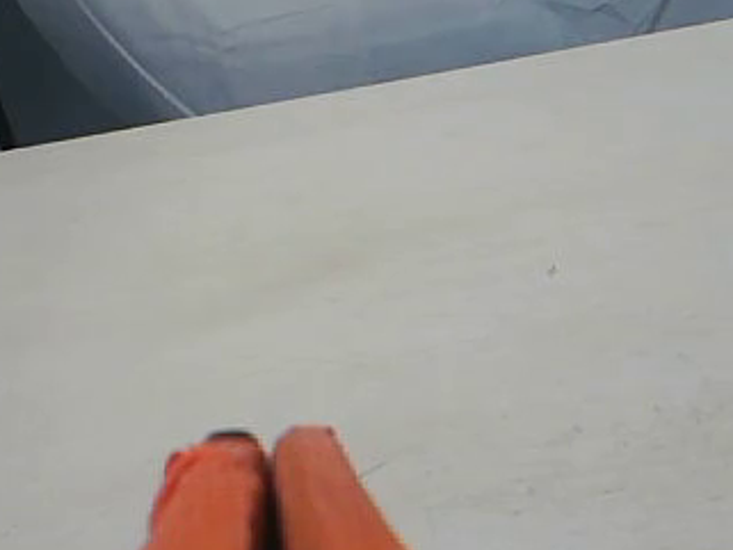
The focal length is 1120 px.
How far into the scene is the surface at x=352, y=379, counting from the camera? about 46.2 cm
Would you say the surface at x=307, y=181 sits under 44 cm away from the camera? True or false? false
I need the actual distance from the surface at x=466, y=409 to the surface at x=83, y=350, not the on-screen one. about 18.4 cm
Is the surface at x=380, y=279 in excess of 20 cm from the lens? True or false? true
